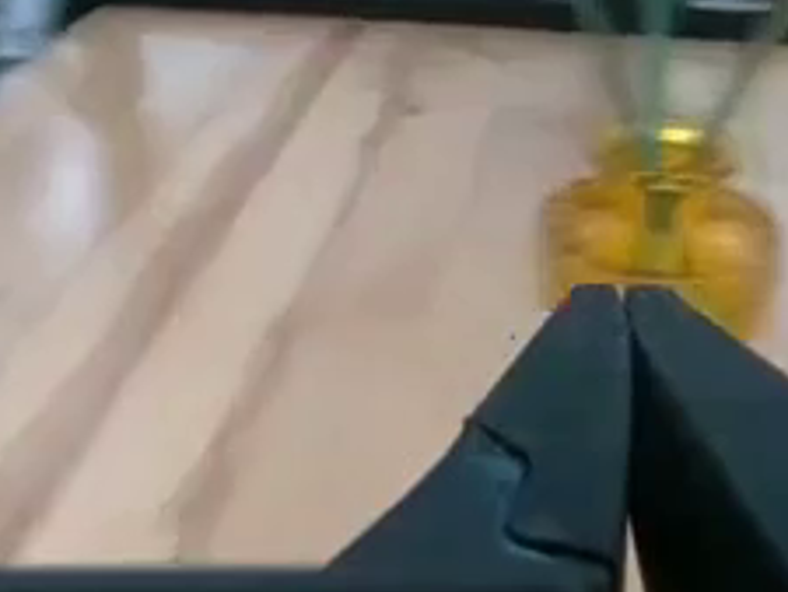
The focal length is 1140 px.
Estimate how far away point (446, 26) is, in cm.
73.7
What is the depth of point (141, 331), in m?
0.412
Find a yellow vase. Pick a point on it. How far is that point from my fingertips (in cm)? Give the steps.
Where the fingertips would meet: at (632, 328), depth ≈ 10.9 cm
Yellow vase: at (649, 229), depth ≈ 32.2 cm
Forward = object depth - fingertip depth = 32.2 - 10.9 = 21.3 cm
Right of the fingertips ≈ 2.6 cm
Down from the fingertips ≈ 0.8 cm
Distance = √(forward² + right² + down²) = √(21.3² + 2.6² + 0.8²) = 21.5 cm
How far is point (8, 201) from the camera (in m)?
0.499
